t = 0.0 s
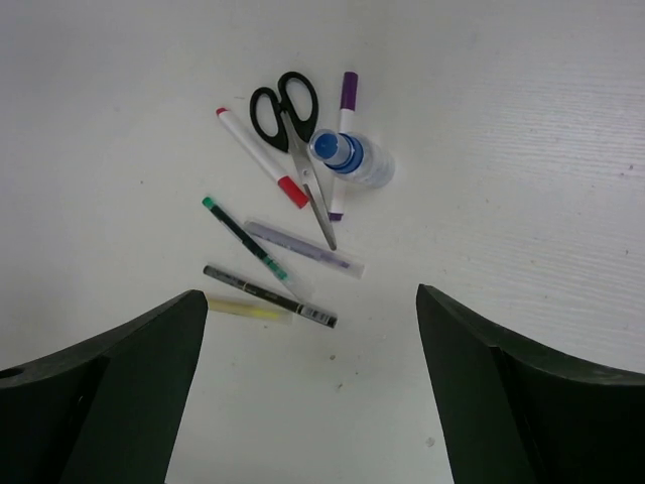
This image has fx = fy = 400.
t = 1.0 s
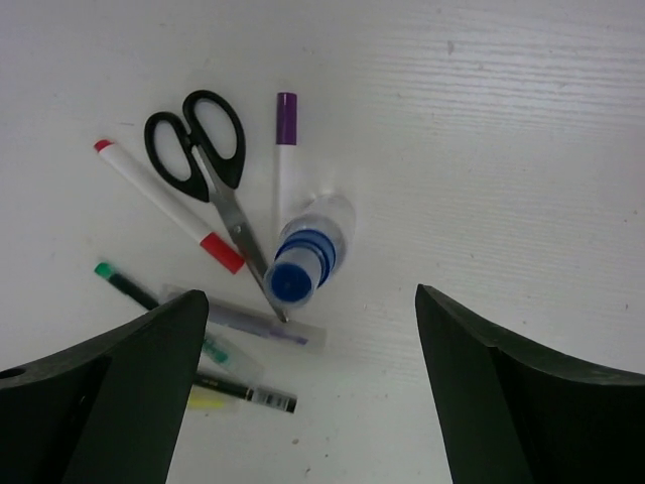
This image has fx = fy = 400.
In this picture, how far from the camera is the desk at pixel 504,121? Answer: Depth: 22.8 cm.
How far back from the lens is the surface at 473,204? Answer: Its depth is about 24.1 cm.
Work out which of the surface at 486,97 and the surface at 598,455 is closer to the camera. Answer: The surface at 598,455 is the nearer one.
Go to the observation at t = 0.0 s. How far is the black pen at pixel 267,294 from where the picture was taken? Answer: Looks like 37.2 cm.
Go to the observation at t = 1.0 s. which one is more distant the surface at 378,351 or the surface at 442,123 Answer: the surface at 378,351
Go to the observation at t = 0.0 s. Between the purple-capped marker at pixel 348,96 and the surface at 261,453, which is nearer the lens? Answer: The purple-capped marker at pixel 348,96 is the nearer one.
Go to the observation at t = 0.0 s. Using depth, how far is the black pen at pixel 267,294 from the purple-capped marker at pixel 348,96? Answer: approx 18.9 cm
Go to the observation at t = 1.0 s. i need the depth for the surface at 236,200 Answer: Roughly 25.9 cm.
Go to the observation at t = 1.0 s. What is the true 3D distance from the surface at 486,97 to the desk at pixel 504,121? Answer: Straight line: 1.7 cm.
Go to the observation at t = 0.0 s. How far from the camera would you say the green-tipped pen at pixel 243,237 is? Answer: It's roughly 37.3 cm from the lens.
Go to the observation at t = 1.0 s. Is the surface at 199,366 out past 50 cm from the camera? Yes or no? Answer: no
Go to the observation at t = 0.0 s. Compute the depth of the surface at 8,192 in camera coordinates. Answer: I'd estimate 48.8 cm.
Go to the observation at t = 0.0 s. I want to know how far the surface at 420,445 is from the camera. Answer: Roughly 34.0 cm.
